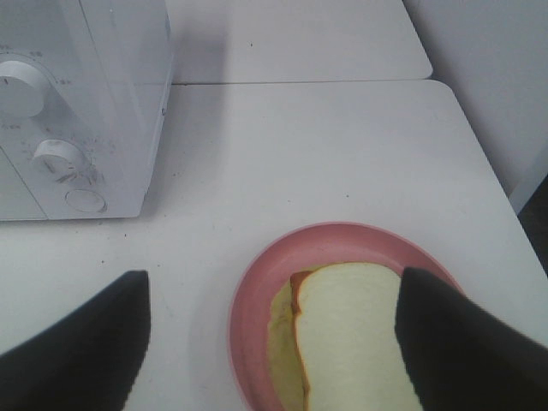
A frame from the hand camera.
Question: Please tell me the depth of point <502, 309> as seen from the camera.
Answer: 390 mm

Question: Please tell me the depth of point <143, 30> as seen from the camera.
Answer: 461 mm

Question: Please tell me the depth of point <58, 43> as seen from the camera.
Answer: 291 mm

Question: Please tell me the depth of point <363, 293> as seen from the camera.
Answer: 352 mm

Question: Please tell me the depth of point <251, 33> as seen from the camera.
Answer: 691 mm

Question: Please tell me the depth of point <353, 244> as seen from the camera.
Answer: 418 mm

